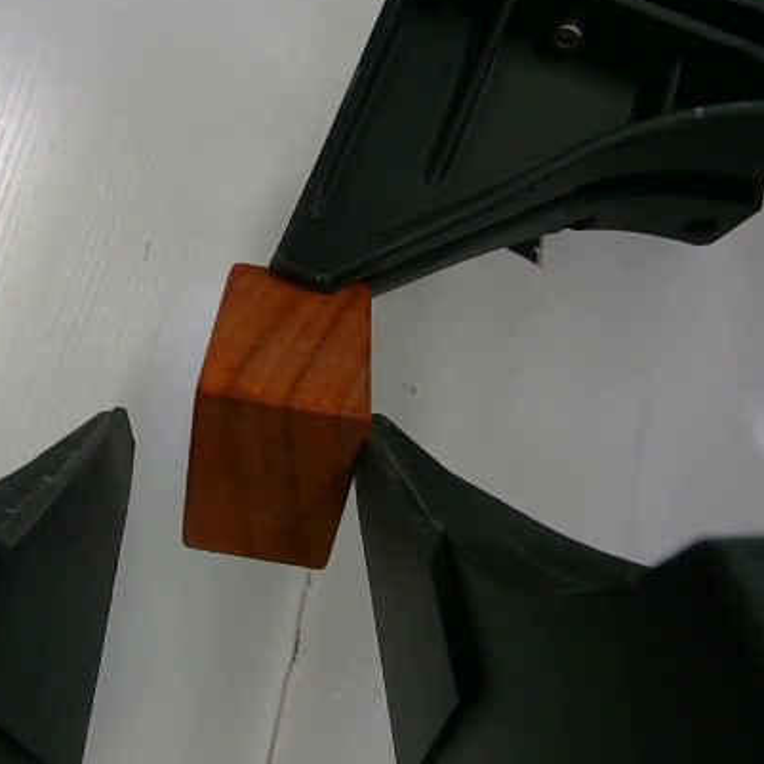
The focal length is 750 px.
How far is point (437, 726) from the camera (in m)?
0.076
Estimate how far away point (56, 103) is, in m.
0.406
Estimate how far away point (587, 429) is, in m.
0.528
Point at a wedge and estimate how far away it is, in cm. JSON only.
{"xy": [284, 385], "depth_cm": 13.1}
